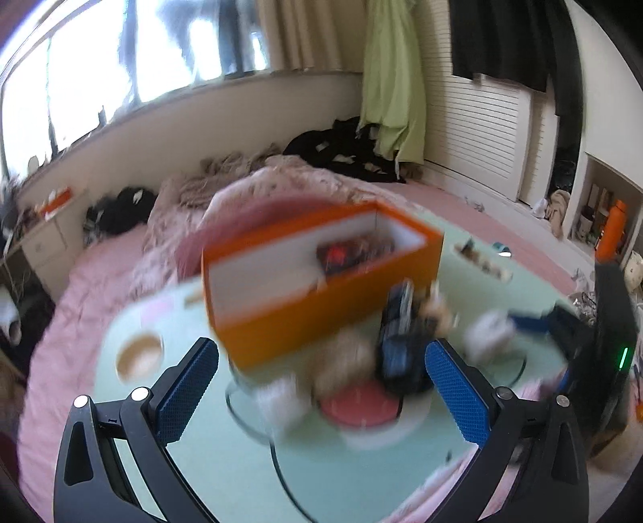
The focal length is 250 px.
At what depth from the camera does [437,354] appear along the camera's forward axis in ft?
0.32

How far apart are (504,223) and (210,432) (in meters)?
1.07

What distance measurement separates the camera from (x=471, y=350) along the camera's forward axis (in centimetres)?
17.9

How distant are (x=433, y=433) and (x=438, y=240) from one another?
17.7cm

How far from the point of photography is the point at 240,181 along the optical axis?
0.61 meters

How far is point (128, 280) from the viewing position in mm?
606

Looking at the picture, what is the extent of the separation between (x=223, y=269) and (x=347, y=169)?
41.63 inches

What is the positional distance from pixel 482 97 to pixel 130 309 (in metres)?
1.22

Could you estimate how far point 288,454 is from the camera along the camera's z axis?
14.4 centimetres

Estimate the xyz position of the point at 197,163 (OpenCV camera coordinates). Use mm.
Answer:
(-651, -546, 1083)

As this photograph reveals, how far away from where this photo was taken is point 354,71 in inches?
42.47

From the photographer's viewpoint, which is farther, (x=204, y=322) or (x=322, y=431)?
(x=204, y=322)

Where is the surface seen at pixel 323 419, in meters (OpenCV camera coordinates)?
(0.000, 0.116, 0.167)

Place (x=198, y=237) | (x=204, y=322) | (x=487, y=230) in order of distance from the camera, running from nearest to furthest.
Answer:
(x=204, y=322)
(x=198, y=237)
(x=487, y=230)

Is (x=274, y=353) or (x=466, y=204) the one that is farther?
(x=466, y=204)

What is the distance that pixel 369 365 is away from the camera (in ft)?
0.56

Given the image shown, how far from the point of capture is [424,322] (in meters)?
0.19

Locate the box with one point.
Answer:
(321,290)
